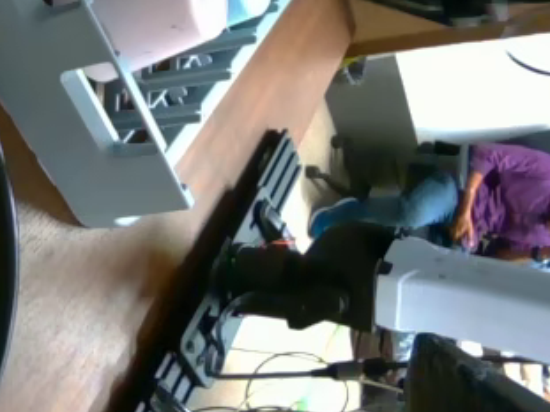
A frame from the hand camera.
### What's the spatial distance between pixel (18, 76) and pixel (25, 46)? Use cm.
around 2.5 cm

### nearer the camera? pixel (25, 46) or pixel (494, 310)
pixel (25, 46)

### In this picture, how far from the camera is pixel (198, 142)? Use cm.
around 54.4 cm

